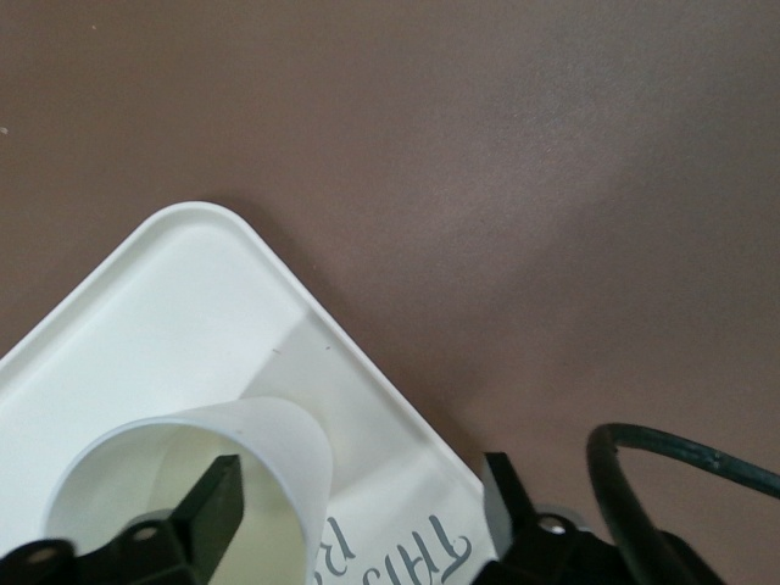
(1) If something struck the tray near [184, 305] on its right as seen in the photo, would the tray near [184, 305] move toward the edge or the middle of the frame?
Solution: the edge
(2) Would the tray near [184, 305] have to move leftward in the picture to reach its centre?
Solution: no
